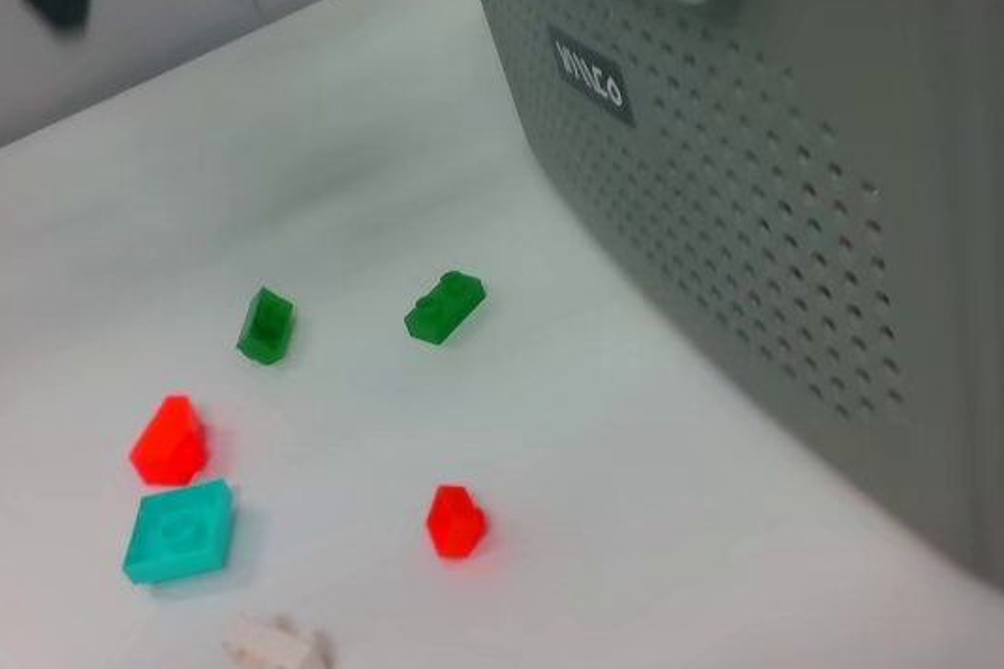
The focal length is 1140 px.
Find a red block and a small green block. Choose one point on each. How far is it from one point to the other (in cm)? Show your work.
Red block: pixel (170, 451), depth ≈ 41.7 cm
Small green block: pixel (459, 294), depth ≈ 44.5 cm
Offset in the image plane ≈ 12.0 cm
Depth offset = 44.5 - 41.7 = 2.8 cm
Total distance = √(offset in the image plane² + depth offset²) = √(12.0² + 2.8²) = 12.3 cm
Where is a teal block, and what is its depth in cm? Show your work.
Pixel: (183, 527)
Edges: (130, 543), (231, 522)
Size in the image = √((231 - 130)² + (543 - 522)²) = 103 px
Physical size ≈ 3.4 cm
Depth = focal length · physical size / size in the image = 1140 · 3.4 / 103 = 37.6 cm
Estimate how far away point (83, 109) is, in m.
0.78
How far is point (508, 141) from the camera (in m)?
0.55
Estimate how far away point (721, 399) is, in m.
0.37
